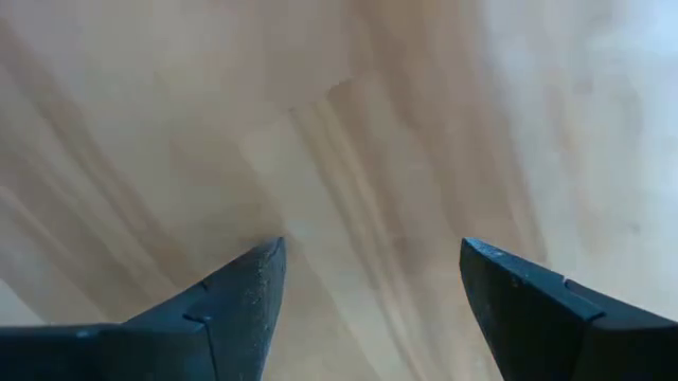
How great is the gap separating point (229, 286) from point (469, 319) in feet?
0.313

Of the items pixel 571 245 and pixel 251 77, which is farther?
pixel 571 245

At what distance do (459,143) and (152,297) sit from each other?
0.371 ft

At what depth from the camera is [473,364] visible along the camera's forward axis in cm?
13.6

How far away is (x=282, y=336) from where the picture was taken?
124 millimetres

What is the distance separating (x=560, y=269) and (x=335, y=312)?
0.084 meters

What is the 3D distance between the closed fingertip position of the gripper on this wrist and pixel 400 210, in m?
0.016

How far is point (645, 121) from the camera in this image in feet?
0.364

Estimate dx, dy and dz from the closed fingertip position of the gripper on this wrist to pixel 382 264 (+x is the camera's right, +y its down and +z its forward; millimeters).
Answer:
(3, 6, 9)

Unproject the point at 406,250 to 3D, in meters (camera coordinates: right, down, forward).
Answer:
(0.022, 0.020, 0.118)

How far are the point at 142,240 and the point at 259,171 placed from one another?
44 millimetres

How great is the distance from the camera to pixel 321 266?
0.117m

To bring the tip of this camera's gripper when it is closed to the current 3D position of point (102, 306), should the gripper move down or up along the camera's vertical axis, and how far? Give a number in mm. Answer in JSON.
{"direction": "down", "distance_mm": 20}

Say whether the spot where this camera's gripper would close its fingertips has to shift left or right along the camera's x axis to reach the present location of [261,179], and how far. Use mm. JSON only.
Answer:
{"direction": "left", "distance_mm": 36}

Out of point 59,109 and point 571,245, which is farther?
point 571,245

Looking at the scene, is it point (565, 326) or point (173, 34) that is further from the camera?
point (173, 34)

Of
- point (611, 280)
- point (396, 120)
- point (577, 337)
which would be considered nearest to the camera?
point (577, 337)

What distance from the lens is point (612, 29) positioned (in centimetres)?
10.1

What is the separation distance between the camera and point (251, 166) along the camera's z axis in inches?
4.11

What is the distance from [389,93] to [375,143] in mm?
15

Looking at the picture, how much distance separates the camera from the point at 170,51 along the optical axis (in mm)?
93

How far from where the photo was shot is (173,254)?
0.111 meters

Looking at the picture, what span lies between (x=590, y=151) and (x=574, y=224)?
0.026 m

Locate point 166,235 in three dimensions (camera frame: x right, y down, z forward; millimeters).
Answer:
(-56, 14, 109)

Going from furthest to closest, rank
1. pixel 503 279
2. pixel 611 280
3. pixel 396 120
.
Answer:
pixel 611 280 > pixel 396 120 > pixel 503 279

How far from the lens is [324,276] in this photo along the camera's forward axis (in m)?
0.118

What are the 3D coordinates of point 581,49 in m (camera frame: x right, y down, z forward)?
(0.072, -0.043, 0.102)
